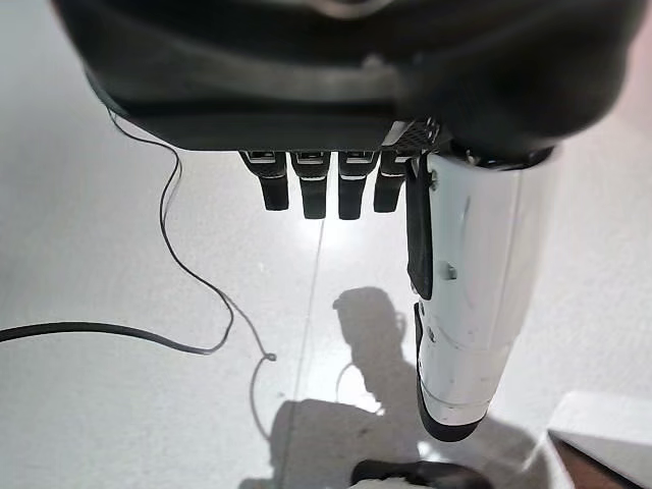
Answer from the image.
The depth of the surface at x=266, y=306 is 51.4 centimeters.
The z-distance from the camera to the surface at x=18, y=381 is 50.0 centimeters.
In camera coordinates, the surface at x=67, y=388 has a depth of 48.8 centimeters.
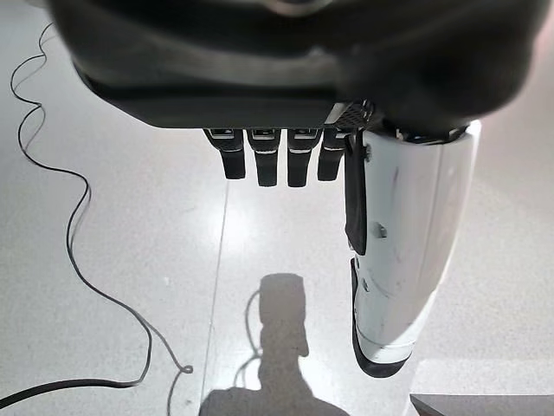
The depth of the surface at x=128, y=228 is 57.8 centimeters.
The z-distance from the camera to the surface at x=144, y=152 is 68.6 centimeters.
In camera coordinates, the surface at x=170, y=279 has a depth of 52.5 centimeters.
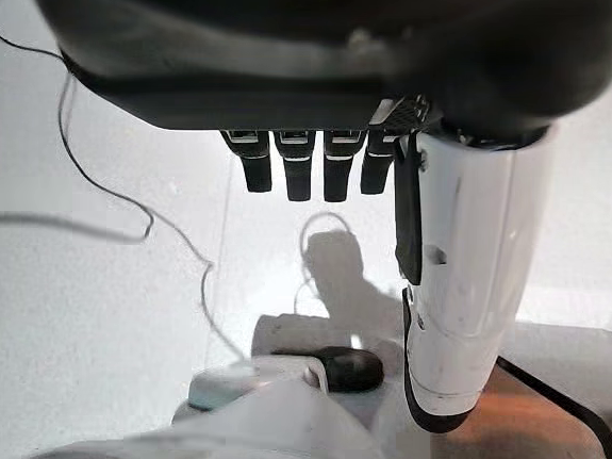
The depth of the surface at x=165, y=289 is 53.4 centimeters.
The z-distance from the camera to the surface at x=342, y=262 is 53.0 centimeters.
In camera coordinates, the surface at x=0, y=181 has a depth of 59.1 centimeters.
